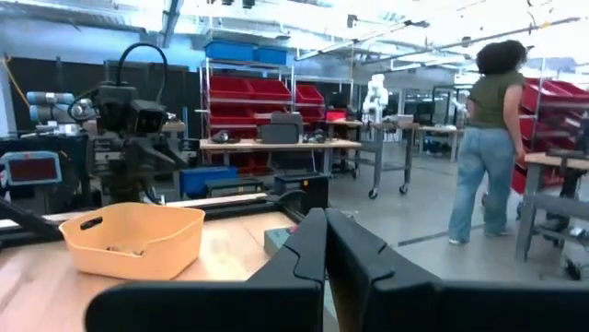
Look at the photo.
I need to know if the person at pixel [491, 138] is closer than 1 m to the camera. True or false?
false
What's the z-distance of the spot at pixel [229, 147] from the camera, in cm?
approximately 291.0 cm
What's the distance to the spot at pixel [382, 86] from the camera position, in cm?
approximately 375.3 cm
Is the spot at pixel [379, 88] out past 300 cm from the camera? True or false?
true
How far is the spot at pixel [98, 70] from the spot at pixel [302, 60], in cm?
approximately 296.2 cm
